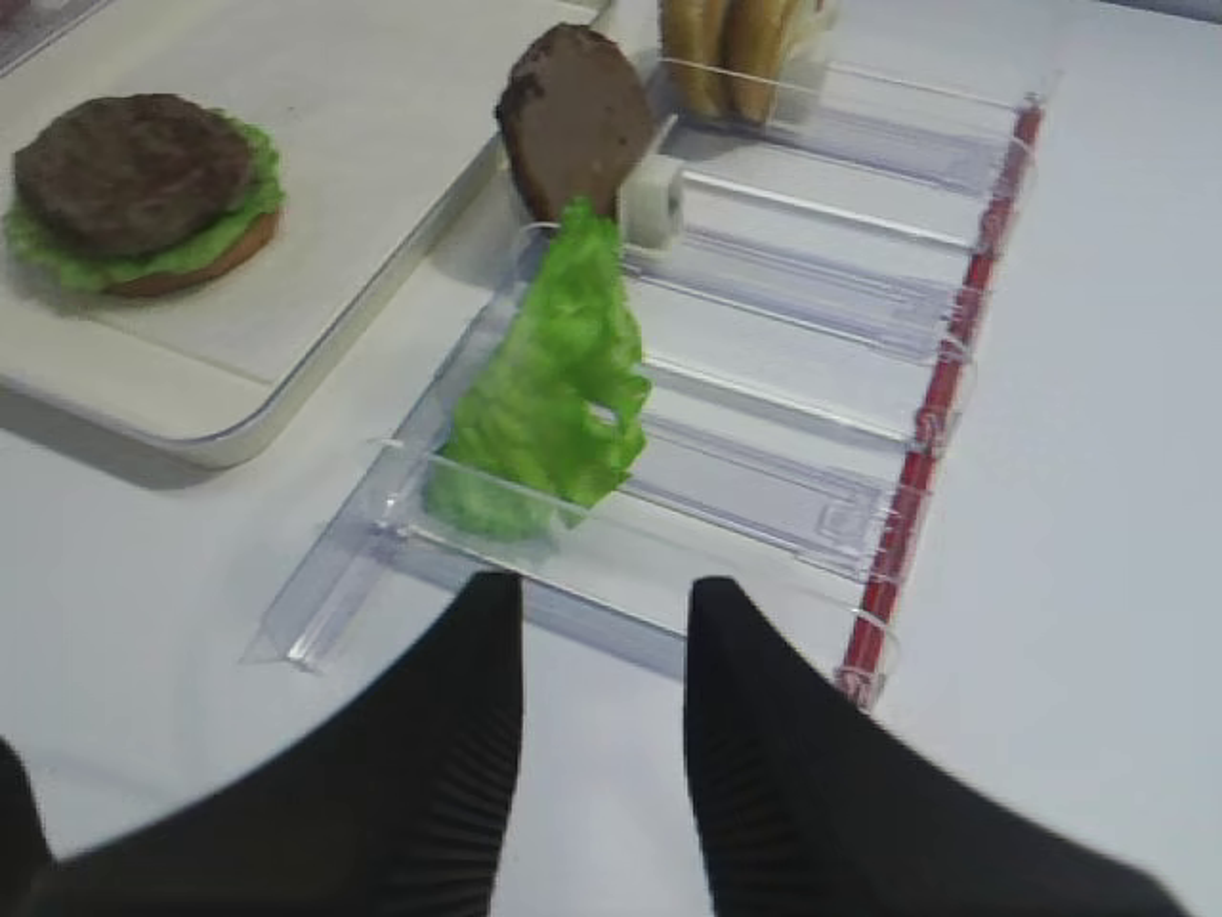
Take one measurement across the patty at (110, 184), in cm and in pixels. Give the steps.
Physical size ≈ 8.5 cm
Endpoints: (43, 223), (223, 120)
Size in the image = √((223 - 43)² + (223 - 120)²) = 207 px
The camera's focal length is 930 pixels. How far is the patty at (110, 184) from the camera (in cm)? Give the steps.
Depth = focal length · physical size / size in the image = 930 · 8.5 / 207 = 38.2 cm
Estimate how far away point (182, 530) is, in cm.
33.3
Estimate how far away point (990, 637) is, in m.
0.304
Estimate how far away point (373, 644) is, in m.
0.305
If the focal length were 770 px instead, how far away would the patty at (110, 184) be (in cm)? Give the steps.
Depth = focal length · physical size / size in the image = 770 · 8.5 / 207 = 31.6 cm
